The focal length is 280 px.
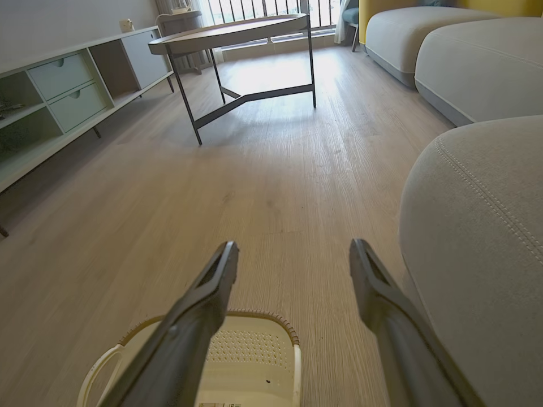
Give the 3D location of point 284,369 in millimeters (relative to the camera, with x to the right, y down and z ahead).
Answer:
(20, 251, 419)

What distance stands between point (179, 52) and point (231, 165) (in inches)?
21.50

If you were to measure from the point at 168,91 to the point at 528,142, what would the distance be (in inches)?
105.74

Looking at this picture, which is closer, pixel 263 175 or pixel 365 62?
pixel 263 175

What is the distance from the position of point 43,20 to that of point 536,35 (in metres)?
2.320

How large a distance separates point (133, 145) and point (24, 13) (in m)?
0.872

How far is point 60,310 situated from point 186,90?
2.111m

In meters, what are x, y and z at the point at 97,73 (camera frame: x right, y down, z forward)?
(-0.944, -0.708, 1.557)

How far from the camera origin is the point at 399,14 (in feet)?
5.644

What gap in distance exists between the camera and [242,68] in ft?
8.968

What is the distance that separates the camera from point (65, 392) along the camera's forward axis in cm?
57.2

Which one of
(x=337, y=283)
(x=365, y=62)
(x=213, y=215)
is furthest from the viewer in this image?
(x=365, y=62)

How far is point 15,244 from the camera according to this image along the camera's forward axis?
1051 millimetres

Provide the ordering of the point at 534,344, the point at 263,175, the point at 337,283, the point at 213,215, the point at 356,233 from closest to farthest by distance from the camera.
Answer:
the point at 534,344
the point at 337,283
the point at 356,233
the point at 213,215
the point at 263,175

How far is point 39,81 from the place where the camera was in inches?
49.44

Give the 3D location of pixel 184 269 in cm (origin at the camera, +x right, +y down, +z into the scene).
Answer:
(-23.5, 18.2, 78.0)

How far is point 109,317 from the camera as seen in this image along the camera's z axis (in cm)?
70.2

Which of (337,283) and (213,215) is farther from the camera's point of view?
(213,215)

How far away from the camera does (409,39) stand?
139.6cm

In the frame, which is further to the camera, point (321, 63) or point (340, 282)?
point (321, 63)

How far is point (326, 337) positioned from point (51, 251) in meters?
0.957

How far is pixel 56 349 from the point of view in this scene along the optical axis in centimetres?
66.1

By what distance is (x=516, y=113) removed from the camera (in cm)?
69.6
